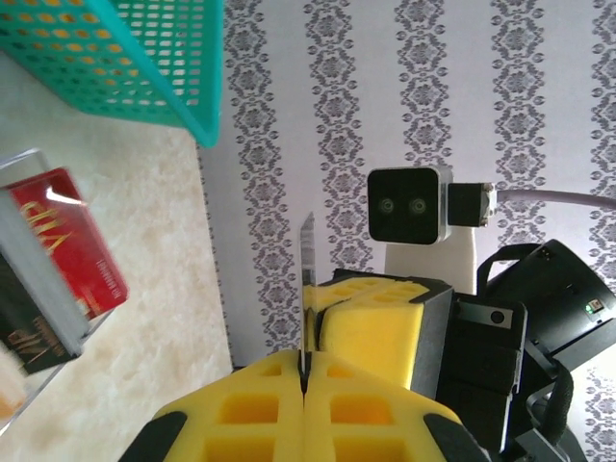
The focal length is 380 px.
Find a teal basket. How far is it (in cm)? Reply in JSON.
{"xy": [140, 60], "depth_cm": 21.0}
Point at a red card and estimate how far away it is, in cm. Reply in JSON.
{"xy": [52, 207], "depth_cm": 18.9}
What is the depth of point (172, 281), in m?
0.440
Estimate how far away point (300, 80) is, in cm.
59.6
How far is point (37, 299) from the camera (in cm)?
16.9
